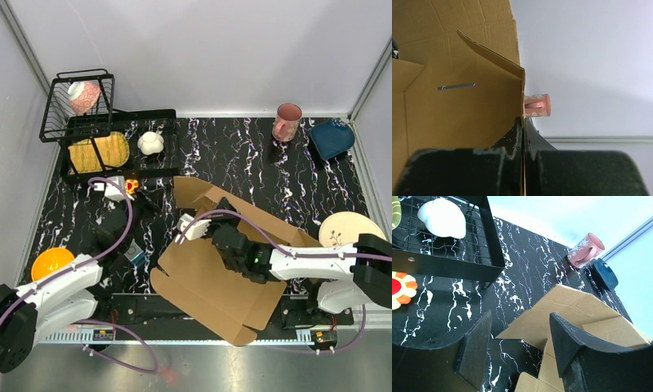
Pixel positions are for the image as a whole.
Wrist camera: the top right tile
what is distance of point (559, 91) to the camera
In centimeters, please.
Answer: About 70.1 cm.
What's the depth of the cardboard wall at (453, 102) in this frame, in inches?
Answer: Looks like 7.5 in.
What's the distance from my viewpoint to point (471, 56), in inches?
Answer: Close to 7.3 in.
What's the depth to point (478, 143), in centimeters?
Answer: 17.9 cm from the camera.
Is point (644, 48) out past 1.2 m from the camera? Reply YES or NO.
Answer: NO
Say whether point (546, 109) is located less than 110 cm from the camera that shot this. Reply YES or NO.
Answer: YES
